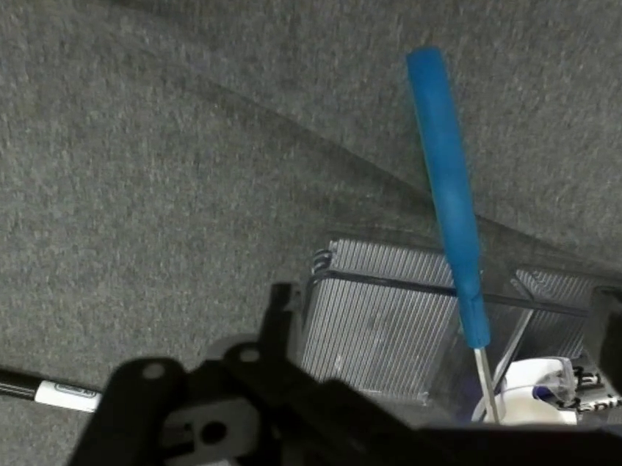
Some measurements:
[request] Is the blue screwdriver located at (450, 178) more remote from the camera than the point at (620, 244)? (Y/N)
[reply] N
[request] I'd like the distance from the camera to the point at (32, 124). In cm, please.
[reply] approximately 25.7 centimeters
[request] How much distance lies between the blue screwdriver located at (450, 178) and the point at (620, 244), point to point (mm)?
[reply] approximately 164 millimeters
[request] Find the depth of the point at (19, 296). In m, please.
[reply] approximately 0.304 meters
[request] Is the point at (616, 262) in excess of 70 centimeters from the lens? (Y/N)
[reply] N
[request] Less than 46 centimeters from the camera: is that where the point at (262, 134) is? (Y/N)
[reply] Y
